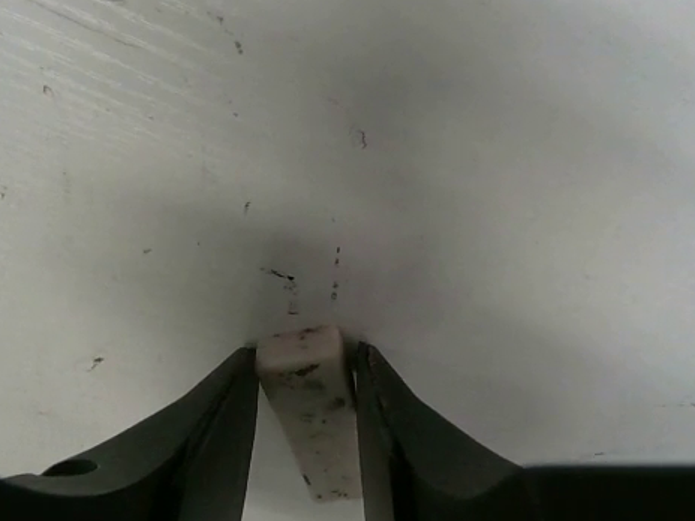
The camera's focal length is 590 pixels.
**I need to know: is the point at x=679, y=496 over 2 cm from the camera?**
Yes

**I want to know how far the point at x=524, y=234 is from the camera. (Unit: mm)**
127 mm.

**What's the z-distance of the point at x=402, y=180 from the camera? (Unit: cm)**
I'd say 11.9 cm.

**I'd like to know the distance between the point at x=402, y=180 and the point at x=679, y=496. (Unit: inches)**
Somewhere around 3.6 in.

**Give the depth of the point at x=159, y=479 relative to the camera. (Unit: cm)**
6.5 cm from the camera.

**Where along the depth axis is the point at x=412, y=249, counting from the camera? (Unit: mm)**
Maybe 128 mm.

